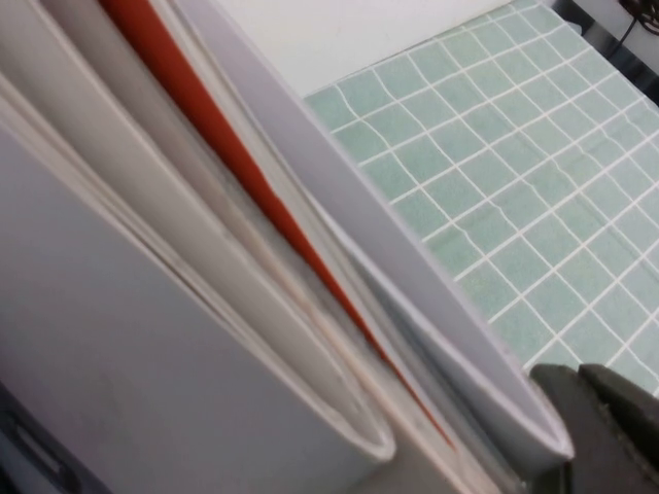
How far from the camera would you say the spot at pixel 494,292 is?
21 in.
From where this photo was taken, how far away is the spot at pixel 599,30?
37 in.
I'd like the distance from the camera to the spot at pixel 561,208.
24 in.
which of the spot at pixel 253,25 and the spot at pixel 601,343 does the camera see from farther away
The spot at pixel 601,343.
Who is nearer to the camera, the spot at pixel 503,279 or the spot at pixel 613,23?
The spot at pixel 503,279.
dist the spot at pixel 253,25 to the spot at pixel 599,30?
27 in.
